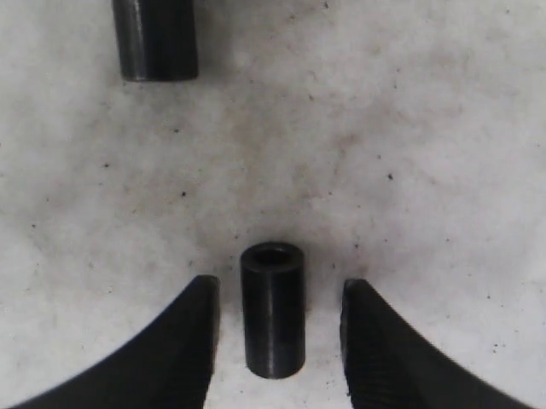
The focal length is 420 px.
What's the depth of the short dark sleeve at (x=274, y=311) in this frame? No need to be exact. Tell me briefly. Along the camera's viewing axis, the short dark sleeve at (x=274, y=311) is 11 centimeters out.
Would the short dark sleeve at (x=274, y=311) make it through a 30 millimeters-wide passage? Yes
